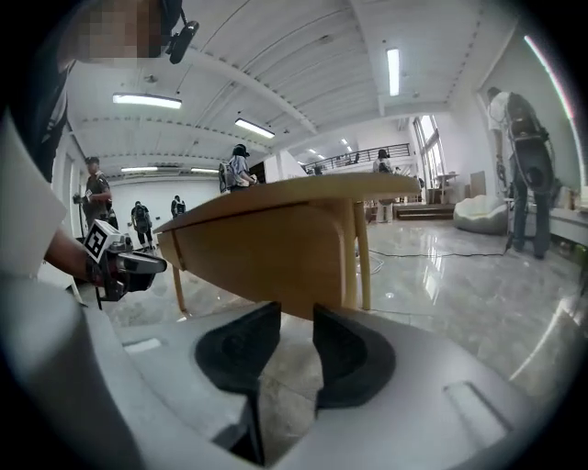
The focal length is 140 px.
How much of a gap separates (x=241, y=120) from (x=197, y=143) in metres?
1.91

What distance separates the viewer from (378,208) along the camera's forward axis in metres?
2.79

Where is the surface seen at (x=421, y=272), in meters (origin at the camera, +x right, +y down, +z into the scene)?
(0.793, 0.238, 0.675)

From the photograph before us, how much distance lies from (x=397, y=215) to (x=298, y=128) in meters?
3.69

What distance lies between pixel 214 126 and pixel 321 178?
4316mm

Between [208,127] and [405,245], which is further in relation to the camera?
[208,127]

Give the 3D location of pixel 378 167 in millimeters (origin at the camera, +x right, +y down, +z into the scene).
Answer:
(1675, -1344, 2386)

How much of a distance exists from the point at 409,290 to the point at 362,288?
1.030 feet

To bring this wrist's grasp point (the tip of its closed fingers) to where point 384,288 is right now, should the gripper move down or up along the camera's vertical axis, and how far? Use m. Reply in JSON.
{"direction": "down", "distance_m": 0.232}

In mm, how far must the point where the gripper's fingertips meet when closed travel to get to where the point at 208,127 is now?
4384

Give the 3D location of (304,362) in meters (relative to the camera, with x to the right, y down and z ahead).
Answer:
(0.030, 0.391, 0.334)

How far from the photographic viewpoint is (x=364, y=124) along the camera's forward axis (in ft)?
9.98

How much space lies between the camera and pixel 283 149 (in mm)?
4437

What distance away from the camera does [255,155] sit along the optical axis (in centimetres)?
491.4

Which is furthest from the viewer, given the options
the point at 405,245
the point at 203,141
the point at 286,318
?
the point at 203,141

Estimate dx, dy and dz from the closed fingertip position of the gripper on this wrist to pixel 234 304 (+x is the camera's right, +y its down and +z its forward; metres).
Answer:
(-0.333, 0.345, 0.596)

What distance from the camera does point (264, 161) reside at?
5.26m

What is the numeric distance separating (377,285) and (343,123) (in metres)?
4.39

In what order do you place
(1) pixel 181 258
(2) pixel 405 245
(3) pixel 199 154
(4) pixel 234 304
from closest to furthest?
(1) pixel 181 258, (4) pixel 234 304, (2) pixel 405 245, (3) pixel 199 154

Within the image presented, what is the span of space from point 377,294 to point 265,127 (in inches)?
175.72

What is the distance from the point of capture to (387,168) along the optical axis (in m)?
2.25

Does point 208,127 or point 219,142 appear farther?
point 219,142

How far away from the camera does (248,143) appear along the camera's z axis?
3930mm

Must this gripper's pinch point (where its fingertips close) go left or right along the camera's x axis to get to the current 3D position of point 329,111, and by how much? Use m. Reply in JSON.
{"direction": "right", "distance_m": 0.906}

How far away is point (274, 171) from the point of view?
18.252 feet

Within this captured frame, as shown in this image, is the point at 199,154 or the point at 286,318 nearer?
the point at 286,318

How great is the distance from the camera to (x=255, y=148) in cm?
419.4
